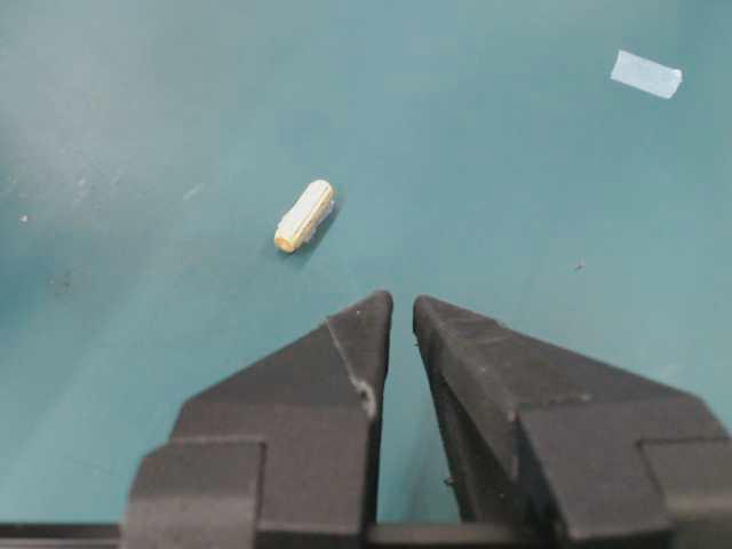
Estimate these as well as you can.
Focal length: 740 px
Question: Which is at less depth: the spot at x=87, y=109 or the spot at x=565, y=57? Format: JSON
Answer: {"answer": "spot at x=87, y=109"}

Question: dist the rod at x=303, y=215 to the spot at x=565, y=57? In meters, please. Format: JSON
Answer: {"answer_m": 0.135}

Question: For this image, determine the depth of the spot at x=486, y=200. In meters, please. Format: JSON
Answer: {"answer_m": 0.245}

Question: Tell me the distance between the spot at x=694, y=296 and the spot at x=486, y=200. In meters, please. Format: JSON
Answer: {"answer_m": 0.073}

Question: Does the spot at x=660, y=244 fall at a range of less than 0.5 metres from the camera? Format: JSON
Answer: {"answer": true}

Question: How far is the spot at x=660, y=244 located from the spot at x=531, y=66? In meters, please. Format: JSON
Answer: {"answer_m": 0.084}

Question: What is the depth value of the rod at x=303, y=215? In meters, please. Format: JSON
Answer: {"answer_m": 0.218}

